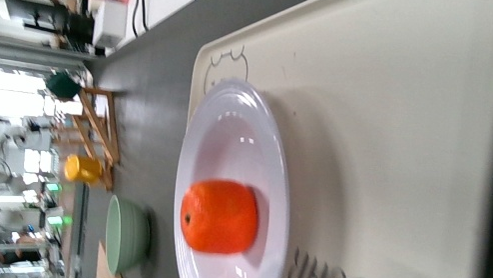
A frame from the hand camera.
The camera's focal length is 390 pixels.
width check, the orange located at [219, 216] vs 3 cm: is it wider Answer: Yes.
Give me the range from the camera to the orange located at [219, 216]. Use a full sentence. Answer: The orange located at [219, 216] lies at roughly 31.3 cm from the camera.
